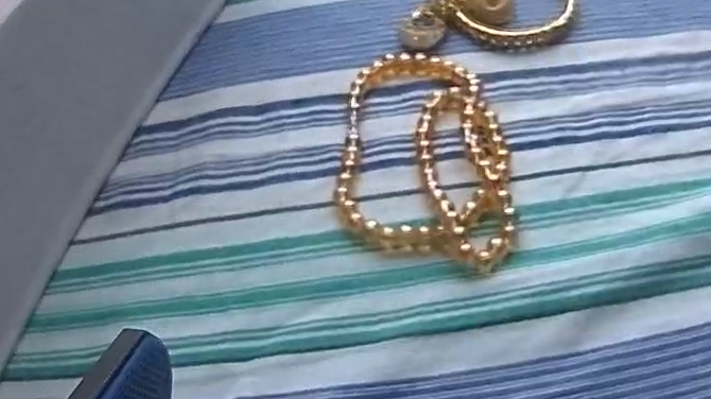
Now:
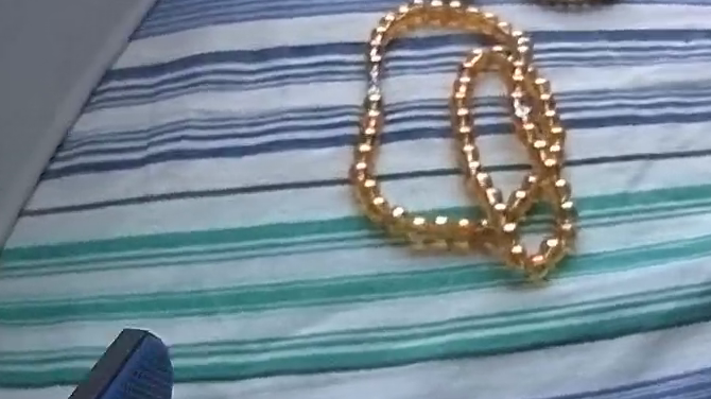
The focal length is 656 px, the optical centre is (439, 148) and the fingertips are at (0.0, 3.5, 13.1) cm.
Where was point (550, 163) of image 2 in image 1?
[494, 178]
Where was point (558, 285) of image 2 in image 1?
[503, 275]
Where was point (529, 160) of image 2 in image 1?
[477, 178]
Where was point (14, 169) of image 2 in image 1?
[62, 209]
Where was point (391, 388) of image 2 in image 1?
[366, 361]
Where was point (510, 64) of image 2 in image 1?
[464, 101]
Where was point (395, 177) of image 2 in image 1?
[371, 198]
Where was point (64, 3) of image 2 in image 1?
[100, 74]
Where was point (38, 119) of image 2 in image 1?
[81, 169]
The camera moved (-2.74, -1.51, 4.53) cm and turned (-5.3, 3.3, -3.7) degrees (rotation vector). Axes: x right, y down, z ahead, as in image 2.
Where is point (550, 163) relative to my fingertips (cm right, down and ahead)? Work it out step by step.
Match in image 1: (494, 178)
Lens distortion: small
Corrected for the turn = (494, 178) rotated by (5.3, -3.3, 3.7) degrees = (456, 120)
Shift in x = 456 - 550 = -94 px
Pixels from centre = 456 - 439 = 17 px
Depth = (focal length × move right - pixels from centre × move ahead) / shift = (656 × (-2.74) - 17 × 4.53) / (-94) = (-1797.44 - 77.01) / (-94) = -1874.45 / (-94) = 19.9 cm
Right of the camera = (x - centre x) × depth / focal length = (550 - 439) × 19.9 / 656 = 3.4 cm
Down from the camera = (y - centre y) × depth / focal length = (163 - 148) × 19.9 / 656 = 0.5 cm
Offset = (right, down, depth) - fingertips = (3.4, 0.5, 19.9) - (0.0, 3.5, 13.1) = (3.4, -3.0, 6.8) cm
Would the fingertips close on that exact spot? no
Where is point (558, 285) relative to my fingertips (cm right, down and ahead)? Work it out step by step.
Match in image 1: (503, 275)
Lens distortion: small
Corrected for the turn = (503, 275) rotated by (5.3, -3.3, 3.7) degrees = (458, 215)
Shift in x = 458 - 558 = -100 px
Pixels from centre = 458 - 439 = 19 px
Depth = (focal length × move right - pixels from centre × move ahead) / shift = (656 × (-2.74) - 19 × 4.53) / (-100) = (-1797.44 - 86.07) / (-100) = -1883.51 / (-100) = 18.8 cm
Right of the camera ≈ 3.5 cm
Down from the camera ≈ 4.1 cm
Offset = (right, down, depth) - fingertips = (3.5, 4.1, 18.8) - (0.0, 3.5, 13.1) = (3.5, 0.6, 5.7) cm
Would the fingertips close on that exact spot? no
